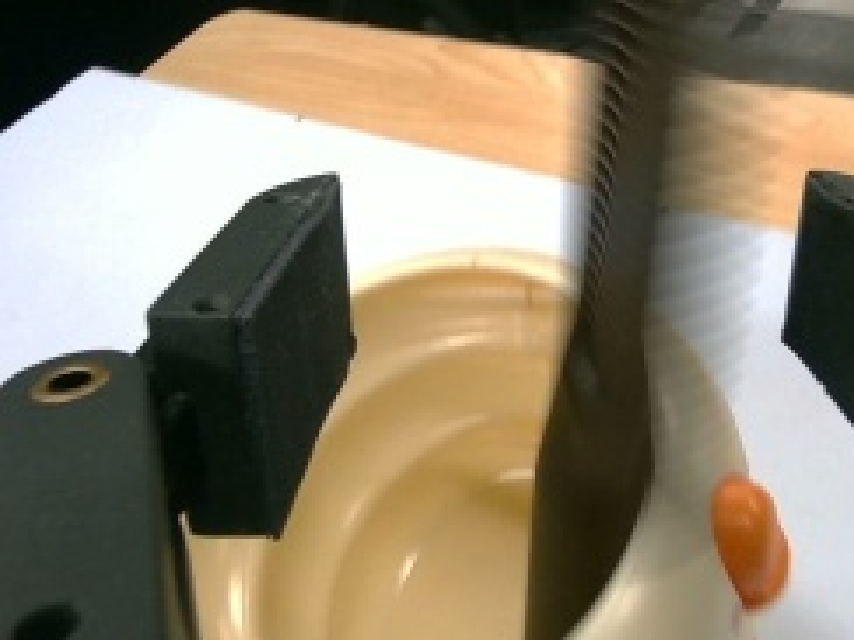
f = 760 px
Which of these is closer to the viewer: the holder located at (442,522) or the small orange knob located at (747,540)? The small orange knob.
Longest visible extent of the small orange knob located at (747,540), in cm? About 2 cm.
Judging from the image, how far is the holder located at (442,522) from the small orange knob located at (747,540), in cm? Looks like 11 cm.
